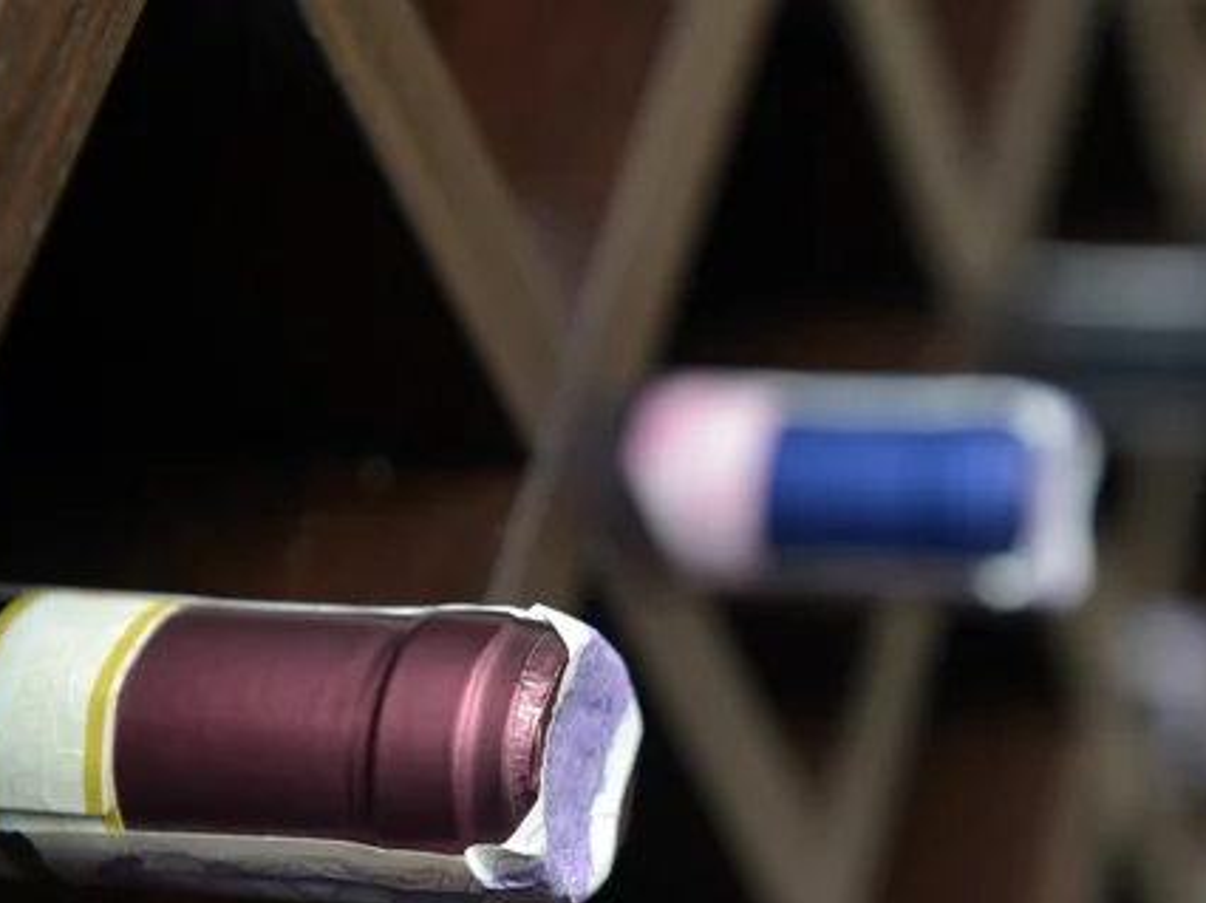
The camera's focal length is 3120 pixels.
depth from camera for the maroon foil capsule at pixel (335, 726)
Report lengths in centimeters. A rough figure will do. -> ~41 centimeters
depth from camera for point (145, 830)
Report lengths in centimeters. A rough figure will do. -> ~43 centimeters
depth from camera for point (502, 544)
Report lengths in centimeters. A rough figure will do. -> ~55 centimeters
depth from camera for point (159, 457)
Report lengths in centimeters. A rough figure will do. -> ~56 centimeters
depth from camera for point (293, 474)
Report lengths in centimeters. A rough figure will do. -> ~56 centimeters
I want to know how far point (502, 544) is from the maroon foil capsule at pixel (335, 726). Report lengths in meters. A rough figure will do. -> ~0.14 meters
